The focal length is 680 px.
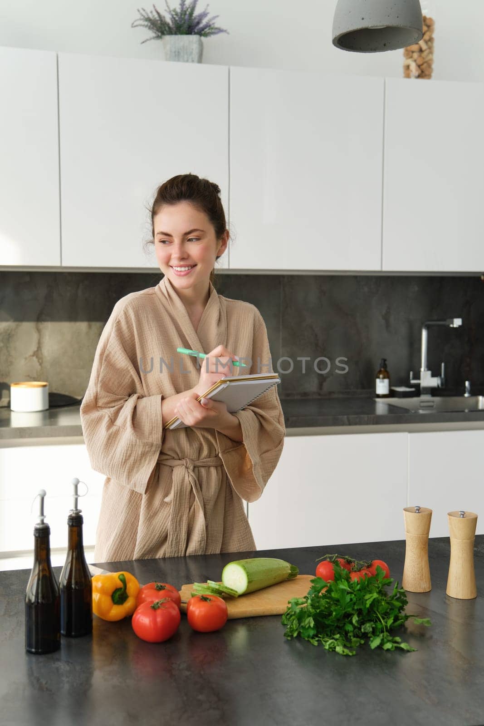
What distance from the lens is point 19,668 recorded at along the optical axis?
1015 millimetres

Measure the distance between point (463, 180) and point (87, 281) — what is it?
1.79m

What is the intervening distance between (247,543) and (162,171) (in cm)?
170

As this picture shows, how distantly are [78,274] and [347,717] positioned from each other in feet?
8.55

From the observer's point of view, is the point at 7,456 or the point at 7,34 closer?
the point at 7,456

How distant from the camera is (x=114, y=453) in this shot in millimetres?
1595

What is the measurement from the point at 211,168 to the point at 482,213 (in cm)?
127

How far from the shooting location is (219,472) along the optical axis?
5.57 feet

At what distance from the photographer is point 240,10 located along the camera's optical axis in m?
3.24

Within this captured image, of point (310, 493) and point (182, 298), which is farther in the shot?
point (310, 493)

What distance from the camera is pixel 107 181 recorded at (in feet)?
9.11

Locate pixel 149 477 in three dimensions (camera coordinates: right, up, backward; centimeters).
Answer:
(-22, -27, -161)

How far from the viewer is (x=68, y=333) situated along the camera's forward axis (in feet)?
10.5

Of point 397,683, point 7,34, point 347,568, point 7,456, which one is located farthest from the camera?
point 7,34

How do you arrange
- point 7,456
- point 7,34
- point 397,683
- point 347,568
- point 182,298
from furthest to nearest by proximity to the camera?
point 7,34 → point 7,456 → point 182,298 → point 347,568 → point 397,683

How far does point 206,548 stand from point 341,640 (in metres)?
0.61

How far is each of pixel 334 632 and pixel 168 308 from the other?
36.9 inches

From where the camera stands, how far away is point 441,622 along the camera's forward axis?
1178 mm

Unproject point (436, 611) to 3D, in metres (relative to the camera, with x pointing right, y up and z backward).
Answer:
(0.35, -0.44, -1.22)

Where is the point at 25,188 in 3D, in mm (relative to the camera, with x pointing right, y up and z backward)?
(-864, 695, -2719)

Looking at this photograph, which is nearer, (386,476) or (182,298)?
(182,298)

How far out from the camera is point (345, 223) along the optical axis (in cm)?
301

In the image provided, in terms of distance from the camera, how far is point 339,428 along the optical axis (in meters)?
2.84
